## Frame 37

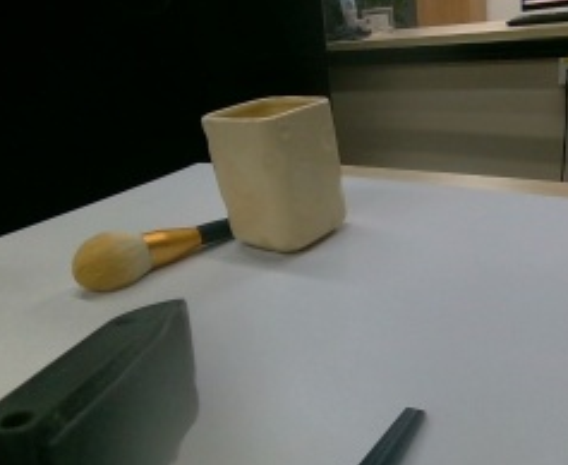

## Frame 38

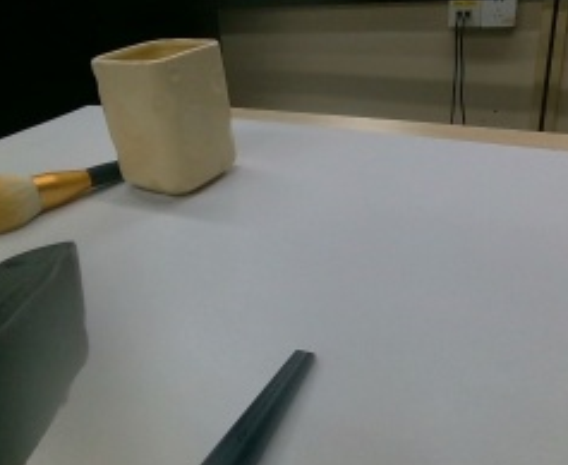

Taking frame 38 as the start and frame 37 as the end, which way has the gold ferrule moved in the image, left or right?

right

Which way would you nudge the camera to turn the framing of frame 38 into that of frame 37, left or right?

left

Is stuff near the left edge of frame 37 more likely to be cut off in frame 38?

yes

